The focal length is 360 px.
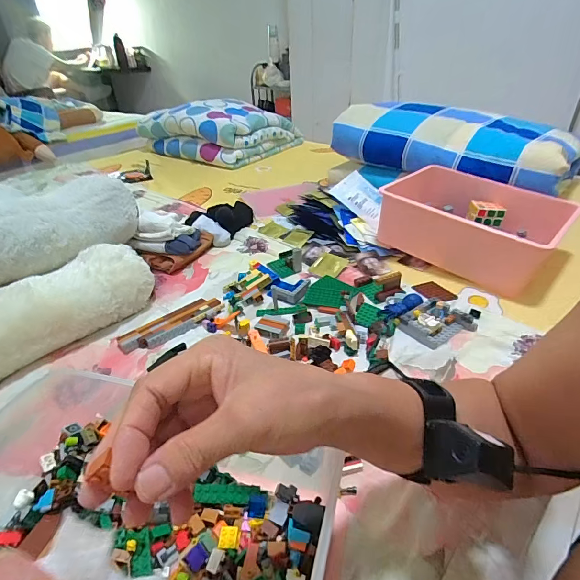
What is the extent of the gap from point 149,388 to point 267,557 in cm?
21.3

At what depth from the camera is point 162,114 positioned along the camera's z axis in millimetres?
1429

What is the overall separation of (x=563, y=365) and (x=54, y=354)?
63.3 centimetres

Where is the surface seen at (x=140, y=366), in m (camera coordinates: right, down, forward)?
(-0.220, 0.113, 0.536)

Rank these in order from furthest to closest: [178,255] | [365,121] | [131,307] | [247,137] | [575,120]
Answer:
[575,120], [247,137], [365,121], [178,255], [131,307]

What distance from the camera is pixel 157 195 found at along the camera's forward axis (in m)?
1.10

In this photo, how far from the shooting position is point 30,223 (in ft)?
1.88

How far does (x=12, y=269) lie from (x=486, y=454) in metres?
0.65

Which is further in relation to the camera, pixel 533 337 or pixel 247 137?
pixel 247 137

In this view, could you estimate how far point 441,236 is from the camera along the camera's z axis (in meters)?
0.68

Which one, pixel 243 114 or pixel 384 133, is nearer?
pixel 384 133

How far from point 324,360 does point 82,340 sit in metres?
0.39

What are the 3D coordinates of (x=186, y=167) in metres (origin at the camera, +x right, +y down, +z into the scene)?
(-0.399, -0.472, 1.400)

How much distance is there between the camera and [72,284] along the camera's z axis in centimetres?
56.7

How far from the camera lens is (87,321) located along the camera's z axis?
565mm

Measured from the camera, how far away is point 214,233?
32.66 inches

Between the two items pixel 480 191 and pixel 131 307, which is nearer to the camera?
pixel 131 307

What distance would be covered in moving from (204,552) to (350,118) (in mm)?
1027

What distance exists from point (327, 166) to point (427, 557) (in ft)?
4.47

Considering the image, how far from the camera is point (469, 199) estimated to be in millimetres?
770

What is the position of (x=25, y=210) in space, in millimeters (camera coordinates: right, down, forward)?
(-426, -128, 587)

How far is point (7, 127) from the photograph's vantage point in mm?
1705

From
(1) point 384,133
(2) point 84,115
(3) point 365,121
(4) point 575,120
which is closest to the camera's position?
(1) point 384,133
